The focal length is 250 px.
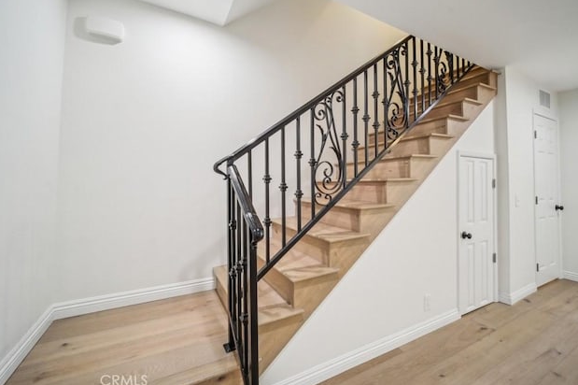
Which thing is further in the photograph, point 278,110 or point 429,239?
point 278,110

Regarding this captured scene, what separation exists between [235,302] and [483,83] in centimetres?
336

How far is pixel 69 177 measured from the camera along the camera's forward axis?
6.67 ft

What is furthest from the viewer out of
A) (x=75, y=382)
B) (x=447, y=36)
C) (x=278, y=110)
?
(x=278, y=110)

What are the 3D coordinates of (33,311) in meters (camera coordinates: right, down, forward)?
(-1.76, 0.82, 1.71)

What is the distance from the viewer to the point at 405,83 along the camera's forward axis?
2.33 meters

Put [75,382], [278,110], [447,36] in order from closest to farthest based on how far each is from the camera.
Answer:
[75,382] → [447,36] → [278,110]

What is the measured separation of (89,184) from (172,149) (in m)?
0.73

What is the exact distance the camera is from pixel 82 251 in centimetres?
209

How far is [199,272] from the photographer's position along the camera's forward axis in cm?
250

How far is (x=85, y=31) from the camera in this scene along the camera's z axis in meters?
2.05

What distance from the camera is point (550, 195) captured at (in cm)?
329

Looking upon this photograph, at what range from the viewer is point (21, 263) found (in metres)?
1.55

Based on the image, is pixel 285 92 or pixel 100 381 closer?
pixel 100 381

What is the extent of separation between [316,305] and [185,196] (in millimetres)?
1617

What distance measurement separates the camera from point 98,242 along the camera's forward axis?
7.00 ft

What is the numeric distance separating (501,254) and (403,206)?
167 cm

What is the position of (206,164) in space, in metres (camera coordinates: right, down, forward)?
(-0.84, -0.28, 2.52)

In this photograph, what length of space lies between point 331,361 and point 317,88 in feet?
9.56

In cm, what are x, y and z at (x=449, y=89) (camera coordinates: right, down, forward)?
(172, -111, 263)

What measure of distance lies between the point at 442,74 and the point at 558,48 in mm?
910

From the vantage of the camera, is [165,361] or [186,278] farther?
[186,278]

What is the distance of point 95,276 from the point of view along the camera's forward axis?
2125 millimetres
